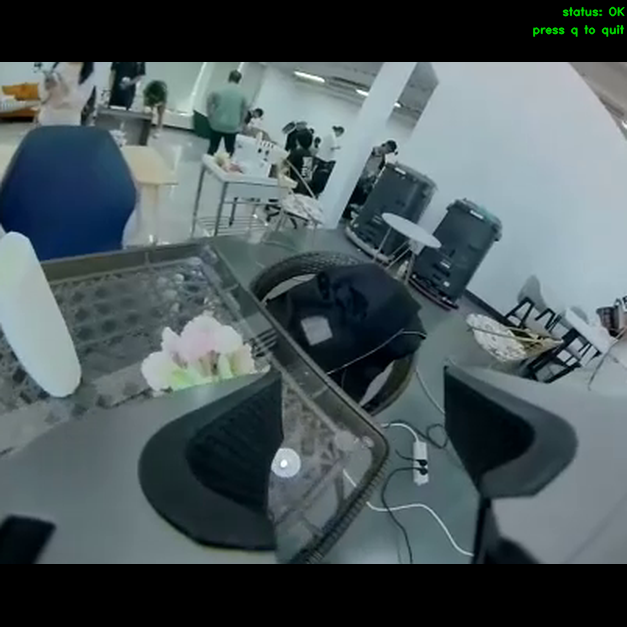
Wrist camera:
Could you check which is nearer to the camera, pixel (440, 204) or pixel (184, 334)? Pixel (184, 334).
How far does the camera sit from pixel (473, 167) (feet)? Around 6.7 ft.
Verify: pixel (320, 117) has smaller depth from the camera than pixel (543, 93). No.
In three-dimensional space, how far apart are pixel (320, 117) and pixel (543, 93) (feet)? Around 15.7 ft.
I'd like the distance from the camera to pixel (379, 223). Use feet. Around 7.8 ft.
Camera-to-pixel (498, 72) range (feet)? Around 4.3 ft.
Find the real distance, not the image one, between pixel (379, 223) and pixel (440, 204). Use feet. Around 3.2 ft.
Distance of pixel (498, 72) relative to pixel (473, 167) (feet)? Around 4.5 ft.
